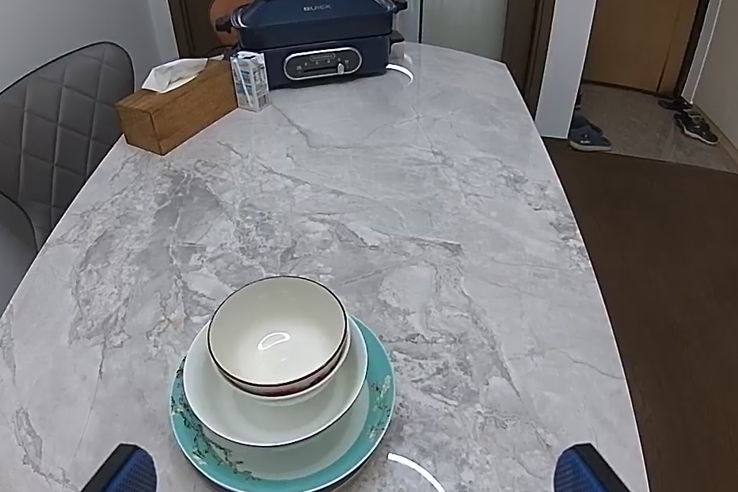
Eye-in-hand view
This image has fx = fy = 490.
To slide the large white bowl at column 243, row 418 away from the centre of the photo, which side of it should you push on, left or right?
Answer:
Right
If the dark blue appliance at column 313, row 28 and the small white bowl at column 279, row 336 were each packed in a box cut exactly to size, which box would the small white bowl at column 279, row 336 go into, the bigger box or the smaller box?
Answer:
The smaller box
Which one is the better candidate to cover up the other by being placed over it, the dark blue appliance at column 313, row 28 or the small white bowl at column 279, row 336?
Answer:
The dark blue appliance
